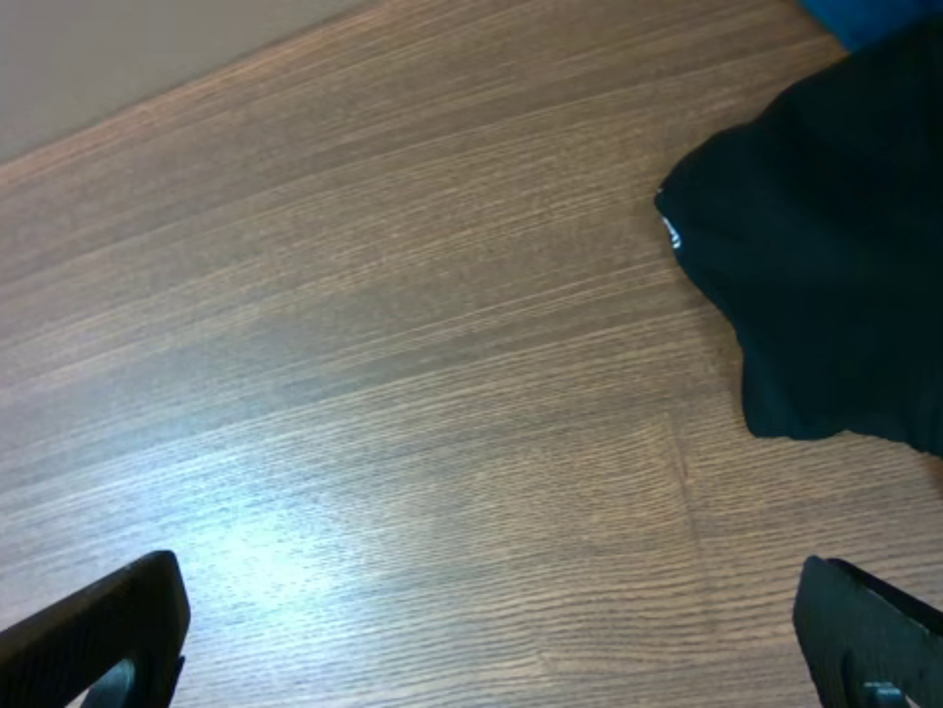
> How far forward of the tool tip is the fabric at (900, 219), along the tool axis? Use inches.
7.4in.
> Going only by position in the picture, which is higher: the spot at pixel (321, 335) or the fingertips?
The spot at pixel (321, 335).
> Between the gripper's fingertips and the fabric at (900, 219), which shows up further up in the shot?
The fabric at (900, 219).
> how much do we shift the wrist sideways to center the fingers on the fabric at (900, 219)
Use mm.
160mm right.
